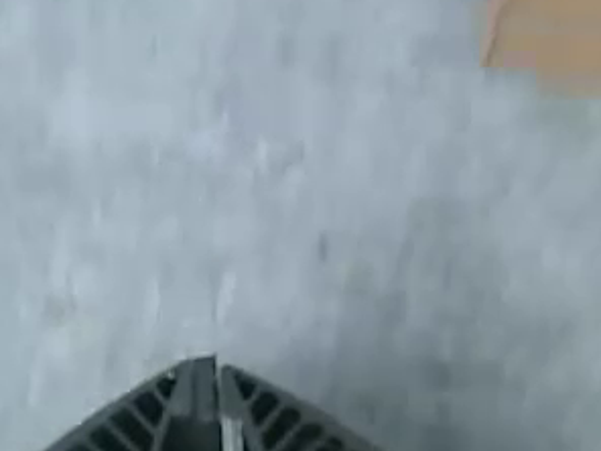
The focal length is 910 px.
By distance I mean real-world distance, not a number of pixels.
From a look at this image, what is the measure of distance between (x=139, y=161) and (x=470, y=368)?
0.093 m

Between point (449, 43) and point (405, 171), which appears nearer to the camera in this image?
point (405, 171)

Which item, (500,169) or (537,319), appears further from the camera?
(500,169)

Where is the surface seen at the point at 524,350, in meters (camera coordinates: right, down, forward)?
(0.052, 0.029, 0.213)

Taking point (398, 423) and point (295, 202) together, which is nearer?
point (398, 423)

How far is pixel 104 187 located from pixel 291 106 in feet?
0.175

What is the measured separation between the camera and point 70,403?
0.632 ft

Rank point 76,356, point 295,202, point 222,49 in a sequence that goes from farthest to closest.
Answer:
point 222,49 > point 295,202 > point 76,356

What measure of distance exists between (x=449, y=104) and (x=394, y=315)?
65 mm

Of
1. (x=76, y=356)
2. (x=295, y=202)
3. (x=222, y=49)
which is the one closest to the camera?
(x=76, y=356)

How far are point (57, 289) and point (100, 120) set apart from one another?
47 millimetres

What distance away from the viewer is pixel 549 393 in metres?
0.208

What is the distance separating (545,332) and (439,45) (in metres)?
0.087

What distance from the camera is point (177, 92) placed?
236 mm

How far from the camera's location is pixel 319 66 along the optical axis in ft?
0.808

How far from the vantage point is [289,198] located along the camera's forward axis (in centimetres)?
22.4

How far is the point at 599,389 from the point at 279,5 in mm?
131

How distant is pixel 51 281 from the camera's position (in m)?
0.205

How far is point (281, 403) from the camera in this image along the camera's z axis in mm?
119

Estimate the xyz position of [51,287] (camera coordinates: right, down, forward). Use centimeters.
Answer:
(-5.6, 1.4, 20.4)

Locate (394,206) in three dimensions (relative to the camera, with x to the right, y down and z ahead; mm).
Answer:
(23, -5, 227)

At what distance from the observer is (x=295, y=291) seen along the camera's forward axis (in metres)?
0.212

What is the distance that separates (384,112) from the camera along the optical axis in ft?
0.793
